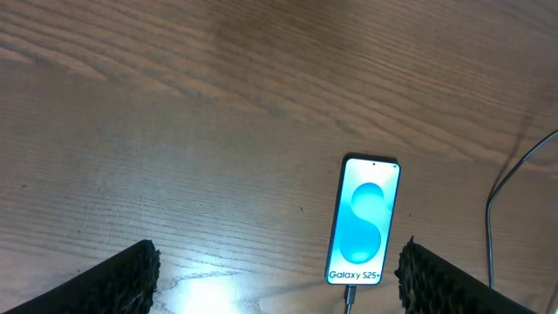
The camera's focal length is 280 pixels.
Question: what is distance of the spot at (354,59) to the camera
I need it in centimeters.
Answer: 32.4

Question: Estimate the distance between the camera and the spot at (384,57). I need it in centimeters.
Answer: 33.3

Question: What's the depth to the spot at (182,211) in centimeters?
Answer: 29.8

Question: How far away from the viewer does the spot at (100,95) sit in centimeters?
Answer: 26.8

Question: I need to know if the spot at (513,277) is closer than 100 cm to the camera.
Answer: Yep.

